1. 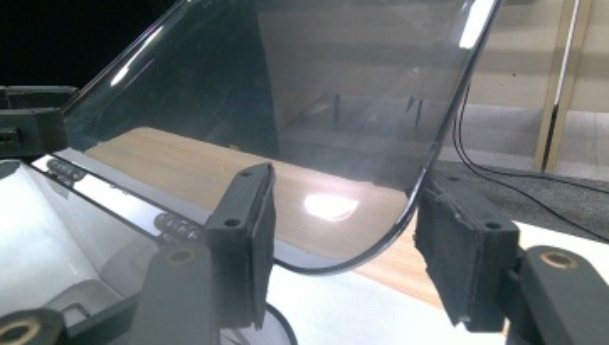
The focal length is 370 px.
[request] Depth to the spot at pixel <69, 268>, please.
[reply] 26.7 cm
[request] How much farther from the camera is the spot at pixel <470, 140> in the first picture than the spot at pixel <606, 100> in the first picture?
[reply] 46.9 cm
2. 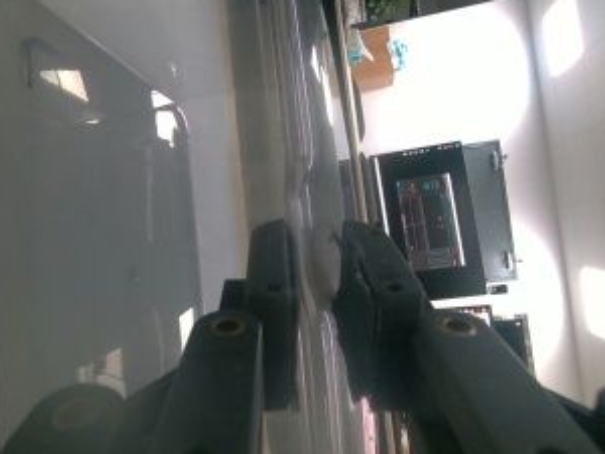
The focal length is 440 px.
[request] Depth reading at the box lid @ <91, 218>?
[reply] 18.8 cm
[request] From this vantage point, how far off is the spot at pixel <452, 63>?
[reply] 380.4 cm
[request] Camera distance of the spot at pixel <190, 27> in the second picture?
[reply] 33.2 cm
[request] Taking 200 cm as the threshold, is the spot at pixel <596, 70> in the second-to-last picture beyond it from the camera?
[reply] No
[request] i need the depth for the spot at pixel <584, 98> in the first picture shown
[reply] 105.2 cm
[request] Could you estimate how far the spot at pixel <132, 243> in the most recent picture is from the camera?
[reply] 21.6 cm
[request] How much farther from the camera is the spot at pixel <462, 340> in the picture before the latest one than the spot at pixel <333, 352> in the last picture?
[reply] 7.8 cm
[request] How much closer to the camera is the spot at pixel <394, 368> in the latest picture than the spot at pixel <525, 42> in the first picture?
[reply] 95.8 cm
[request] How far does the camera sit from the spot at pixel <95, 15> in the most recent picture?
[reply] 21.2 cm
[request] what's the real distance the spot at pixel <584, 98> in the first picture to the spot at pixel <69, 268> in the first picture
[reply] 130.3 cm
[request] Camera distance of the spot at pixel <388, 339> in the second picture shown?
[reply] 7.6 cm
